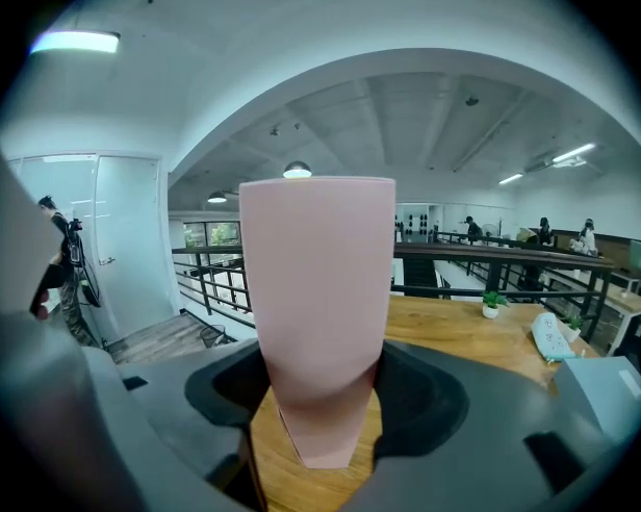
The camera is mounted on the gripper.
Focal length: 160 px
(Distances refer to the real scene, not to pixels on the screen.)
Any idea how far the point at 284,137 is from the point at 354,125?
roughly 1.69 meters
Estimate how far the point at 316,125 lies from the point at 212,314 in the physical scene.
roughly 4.16 meters
Please compute the straight-line distance between the point at 263,160 and the point at 212,239.
roughly 3.63 meters
In this picture, how far from the camera is the point at 330,160?
roughly 4.82 meters
What distance separates the point at 316,125 from the camera?
roughly 3.02 meters
